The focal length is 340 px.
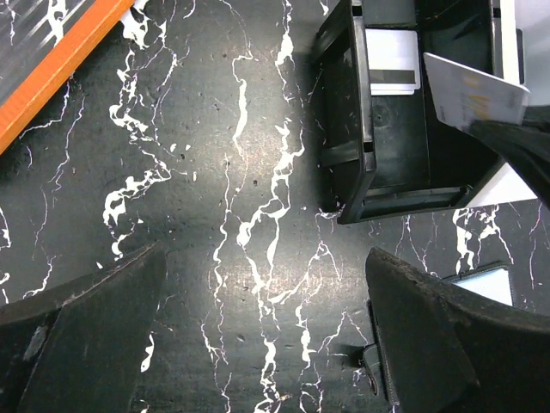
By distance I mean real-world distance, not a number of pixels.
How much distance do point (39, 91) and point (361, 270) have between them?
0.955ft

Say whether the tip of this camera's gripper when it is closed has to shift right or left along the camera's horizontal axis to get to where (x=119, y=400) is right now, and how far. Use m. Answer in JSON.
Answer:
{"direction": "left", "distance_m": 0.045}

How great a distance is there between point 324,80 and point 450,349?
26.4 cm

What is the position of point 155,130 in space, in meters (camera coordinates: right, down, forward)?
(-0.092, -0.063, 0.270)

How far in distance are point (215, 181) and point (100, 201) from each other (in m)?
0.092

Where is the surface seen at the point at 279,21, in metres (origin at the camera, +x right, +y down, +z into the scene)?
(0.009, -0.161, 0.288)

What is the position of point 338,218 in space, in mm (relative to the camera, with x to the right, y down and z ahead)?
(57, 8, 279)

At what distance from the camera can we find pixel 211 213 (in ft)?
0.927

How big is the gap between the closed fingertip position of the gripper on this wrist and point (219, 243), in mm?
142

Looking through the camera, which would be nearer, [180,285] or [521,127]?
[521,127]

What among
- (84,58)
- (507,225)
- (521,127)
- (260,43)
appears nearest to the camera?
(521,127)

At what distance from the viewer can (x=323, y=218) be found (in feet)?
0.994

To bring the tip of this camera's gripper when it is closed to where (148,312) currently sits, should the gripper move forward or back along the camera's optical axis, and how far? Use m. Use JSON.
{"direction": "back", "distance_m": 0.023}

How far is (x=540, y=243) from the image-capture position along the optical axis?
13.96 inches

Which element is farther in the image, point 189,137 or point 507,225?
point 507,225

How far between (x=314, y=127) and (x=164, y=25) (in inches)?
5.86

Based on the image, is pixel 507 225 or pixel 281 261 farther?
pixel 507 225

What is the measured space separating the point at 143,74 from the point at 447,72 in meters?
0.218

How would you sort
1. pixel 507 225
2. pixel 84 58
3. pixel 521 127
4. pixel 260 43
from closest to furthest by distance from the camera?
pixel 521 127, pixel 84 58, pixel 260 43, pixel 507 225

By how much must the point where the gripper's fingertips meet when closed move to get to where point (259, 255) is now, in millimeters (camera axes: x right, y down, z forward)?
(-7, 22, 143)

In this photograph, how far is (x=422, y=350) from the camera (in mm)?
93

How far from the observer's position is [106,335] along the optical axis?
0.095 m

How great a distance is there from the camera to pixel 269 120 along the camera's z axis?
0.289 m

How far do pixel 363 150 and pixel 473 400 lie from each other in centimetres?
17.2

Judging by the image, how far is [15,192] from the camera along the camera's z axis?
9.91 inches

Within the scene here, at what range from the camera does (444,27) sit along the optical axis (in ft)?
0.929

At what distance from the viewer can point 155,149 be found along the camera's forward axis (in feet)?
0.889
